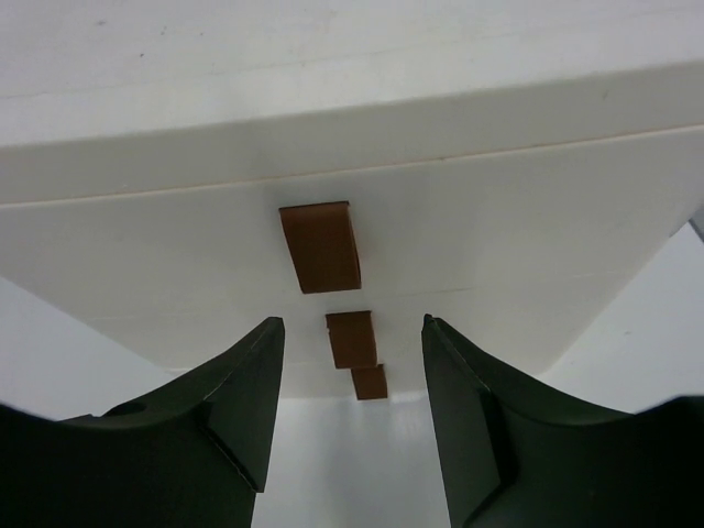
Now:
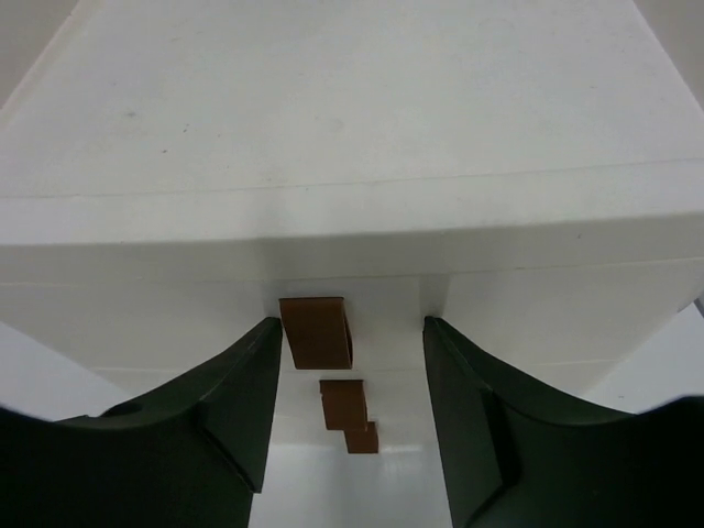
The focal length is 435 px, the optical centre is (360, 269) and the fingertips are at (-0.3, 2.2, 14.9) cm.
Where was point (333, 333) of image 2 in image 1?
[340, 250]
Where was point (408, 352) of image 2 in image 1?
[418, 272]
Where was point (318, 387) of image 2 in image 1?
[324, 323]
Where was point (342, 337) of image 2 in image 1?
[350, 255]
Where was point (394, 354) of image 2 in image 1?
[403, 276]
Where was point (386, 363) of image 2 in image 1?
[395, 287]
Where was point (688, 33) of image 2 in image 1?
out of view
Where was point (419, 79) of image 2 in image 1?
out of view
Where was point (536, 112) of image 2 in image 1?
out of view
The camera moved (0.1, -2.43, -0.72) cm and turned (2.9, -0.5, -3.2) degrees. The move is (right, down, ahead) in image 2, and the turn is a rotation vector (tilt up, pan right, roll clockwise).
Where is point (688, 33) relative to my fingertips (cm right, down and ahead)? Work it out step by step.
Match in image 1: out of view, so can't triangulate
Estimated depth ≈ 14.6 cm
Right of the camera ≈ 11.2 cm
Down from the camera ≈ -8.0 cm
From the fingertips = (right, down, depth) − fingertips = (11.2, -8.0, 14.6) − (-0.3, 2.2, 14.9) = (11.5, -10.2, -0.3) cm
Is that point where the fingertips would close? no
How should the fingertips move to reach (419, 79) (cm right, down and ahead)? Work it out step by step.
Match in image 1: out of view, so can't triangulate
Estimated depth ≈ 15.6 cm
Right of the camera = (x − centre x) × depth / focal length = (419 − 360) × 15.6 / 435 = 2.1 cm
Down from the camera = (y − centre y) × depth / focal length = (79 − 269) × 15.6 / 435 = -6.8 cm
From the fingertips = (right, down, depth) − fingertips = (2.1, -6.8, 15.6) − (-0.3, 2.2, 14.9) = (2.4, -9.0, 0.7) cm
Is that point where the fingertips would close? no
